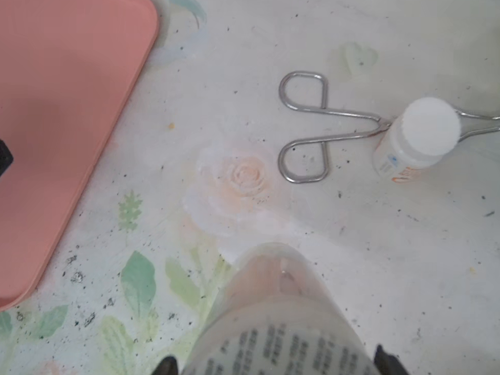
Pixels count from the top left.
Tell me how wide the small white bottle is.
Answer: ~40 millimetres
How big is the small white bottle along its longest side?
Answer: ~80 millimetres
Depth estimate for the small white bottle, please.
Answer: ~243 millimetres
